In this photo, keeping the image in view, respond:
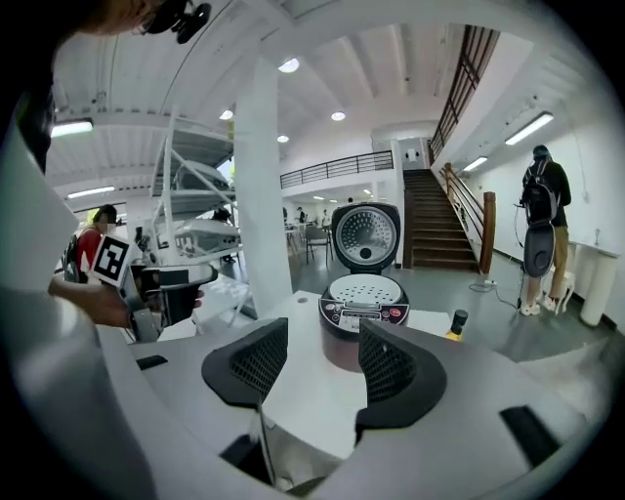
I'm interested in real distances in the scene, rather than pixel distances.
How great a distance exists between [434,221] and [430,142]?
12.345ft

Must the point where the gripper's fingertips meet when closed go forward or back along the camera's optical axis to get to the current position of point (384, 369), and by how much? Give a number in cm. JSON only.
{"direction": "back", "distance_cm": 3.8}

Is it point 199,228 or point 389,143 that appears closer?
point 199,228

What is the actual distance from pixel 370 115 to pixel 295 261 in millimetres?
5982

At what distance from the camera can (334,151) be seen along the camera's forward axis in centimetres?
551.3

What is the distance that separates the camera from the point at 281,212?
104.2cm

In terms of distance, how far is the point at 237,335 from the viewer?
0.072 metres

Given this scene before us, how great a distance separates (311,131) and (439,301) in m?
7.217

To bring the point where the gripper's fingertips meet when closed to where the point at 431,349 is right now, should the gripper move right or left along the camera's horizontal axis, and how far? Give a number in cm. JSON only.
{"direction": "right", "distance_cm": 6.2}

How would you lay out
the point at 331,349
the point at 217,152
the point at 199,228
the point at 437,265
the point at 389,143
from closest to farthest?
the point at 331,349
the point at 199,228
the point at 217,152
the point at 437,265
the point at 389,143

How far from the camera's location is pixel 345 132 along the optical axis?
16.390 feet

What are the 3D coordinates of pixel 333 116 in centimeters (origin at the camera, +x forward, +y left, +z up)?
(443.7, -51.0, 496.8)

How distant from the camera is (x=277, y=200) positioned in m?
1.002

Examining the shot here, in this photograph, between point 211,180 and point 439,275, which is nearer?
point 211,180

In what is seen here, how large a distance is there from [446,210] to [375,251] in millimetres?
3666

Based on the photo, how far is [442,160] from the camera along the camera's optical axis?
2.949 m

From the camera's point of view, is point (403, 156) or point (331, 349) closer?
point (331, 349)

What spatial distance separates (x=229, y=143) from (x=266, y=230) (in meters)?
0.764

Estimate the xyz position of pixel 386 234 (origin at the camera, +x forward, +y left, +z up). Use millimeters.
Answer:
(526, -250, 51)

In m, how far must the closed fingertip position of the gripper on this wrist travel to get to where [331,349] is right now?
0.290

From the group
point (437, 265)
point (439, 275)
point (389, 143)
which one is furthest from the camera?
point (389, 143)

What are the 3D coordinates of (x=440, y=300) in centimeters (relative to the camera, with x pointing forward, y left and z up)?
(138.6, -141.9, -61.1)

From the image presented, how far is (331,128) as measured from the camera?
5104mm

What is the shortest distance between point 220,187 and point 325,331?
1134mm

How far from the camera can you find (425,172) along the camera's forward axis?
426.9 centimetres

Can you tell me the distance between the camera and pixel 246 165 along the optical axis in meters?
0.803

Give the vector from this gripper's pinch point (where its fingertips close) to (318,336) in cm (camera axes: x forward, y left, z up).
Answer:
(39.6, -0.3, -27.8)
